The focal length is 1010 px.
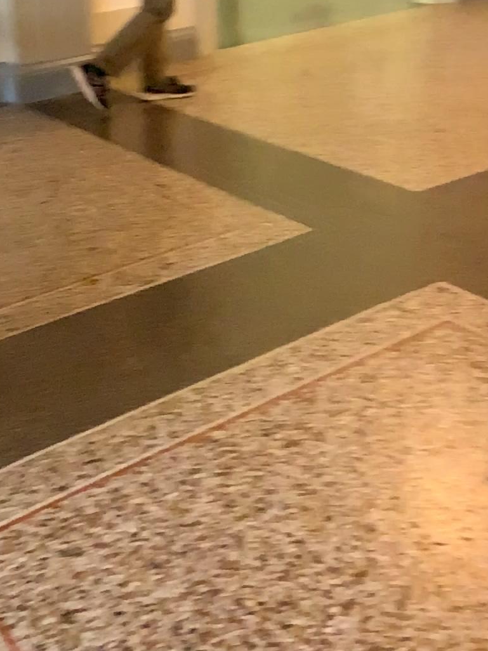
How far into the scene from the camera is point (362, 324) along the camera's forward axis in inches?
117

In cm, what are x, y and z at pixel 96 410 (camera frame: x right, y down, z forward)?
(-38, 22, 259)

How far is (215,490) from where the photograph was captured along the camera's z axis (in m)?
2.31

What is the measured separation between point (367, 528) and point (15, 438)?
88 cm

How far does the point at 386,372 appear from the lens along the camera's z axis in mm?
2755

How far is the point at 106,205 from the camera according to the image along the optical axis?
3833 millimetres

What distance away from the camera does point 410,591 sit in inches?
80.2

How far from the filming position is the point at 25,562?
2094mm

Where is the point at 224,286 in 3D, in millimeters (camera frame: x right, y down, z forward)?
(-61, -124, 3208)

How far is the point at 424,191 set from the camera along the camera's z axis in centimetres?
392

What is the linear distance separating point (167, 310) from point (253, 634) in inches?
52.0

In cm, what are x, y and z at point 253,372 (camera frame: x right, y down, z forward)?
(2, 13, 275)

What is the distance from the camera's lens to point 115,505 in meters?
2.26

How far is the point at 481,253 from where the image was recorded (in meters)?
3.41
